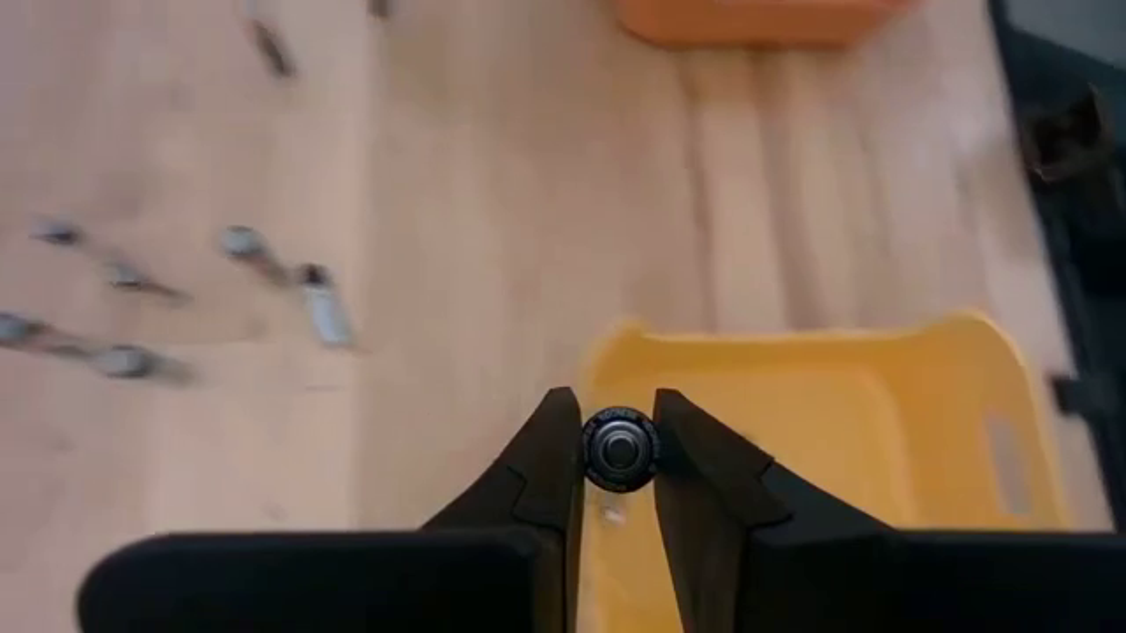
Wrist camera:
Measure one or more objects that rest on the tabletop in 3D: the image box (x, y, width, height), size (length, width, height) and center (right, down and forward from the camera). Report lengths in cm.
metal screw: [90, 345, 68, 33], [4.6, 1.4, 4.9], [-19.9, 1.8, 25.0] cm
metal screw: [220, 225, 69, 60], [1.4, 1.3, 4.9], [-14.5, -2.8, 27.0] cm

